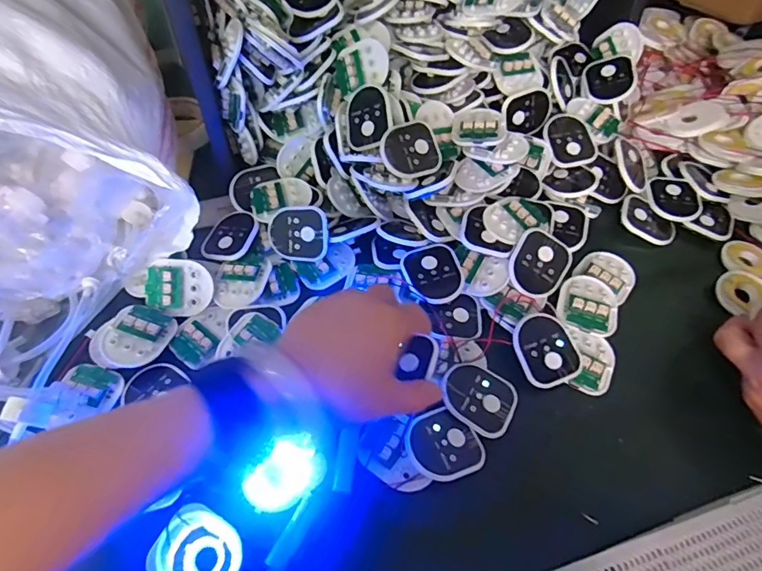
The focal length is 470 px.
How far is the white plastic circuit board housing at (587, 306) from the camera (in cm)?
41.8
